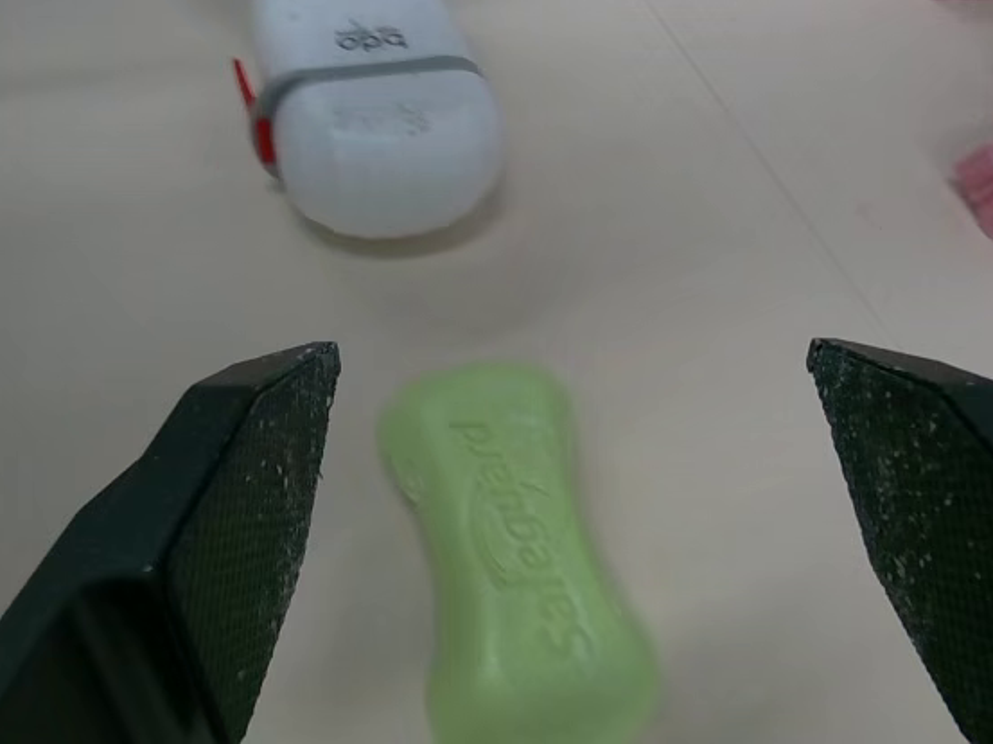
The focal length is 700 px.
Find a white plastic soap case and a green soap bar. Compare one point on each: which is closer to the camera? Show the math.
White plastic soap case: at (385, 155), depth ≈ 19.5 cm
Green soap bar: at (544, 658), depth ≈ 13.9 cm
Depths: 13.9 < 19.5
Closer: green soap bar
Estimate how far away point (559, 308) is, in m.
0.22
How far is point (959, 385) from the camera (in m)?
0.07
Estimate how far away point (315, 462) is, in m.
0.09
